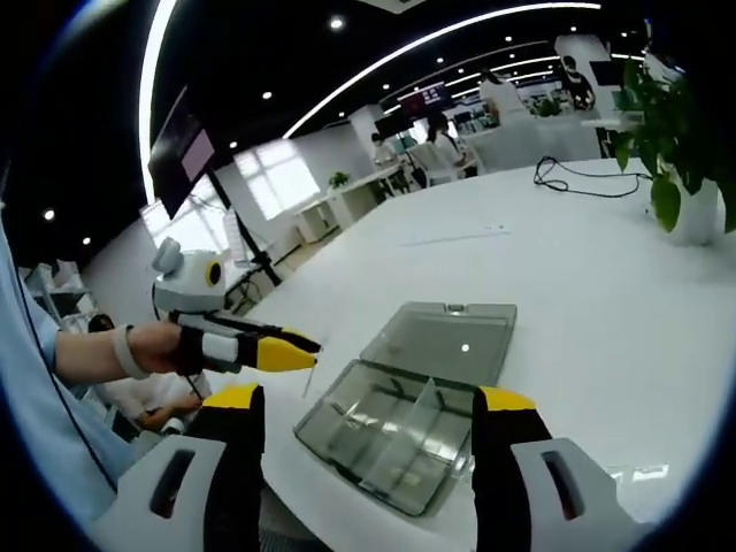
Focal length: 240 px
> How far back from the lens is the point at <237, 147>? Measure in cm. Format: JSON
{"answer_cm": 418.9}
> what is distance of the box located at <346, 430> to the camera
Measure in cm. Format: JSON
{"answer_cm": 23.9}
> Range to the standing divider located at <422, 411>? Measure in cm. Format: JSON
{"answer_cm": 19.4}
> Tell me how far into the scene the point at <542, 340> sits, measured from the camera. Measure in cm. Format: JSON
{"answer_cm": 21.5}
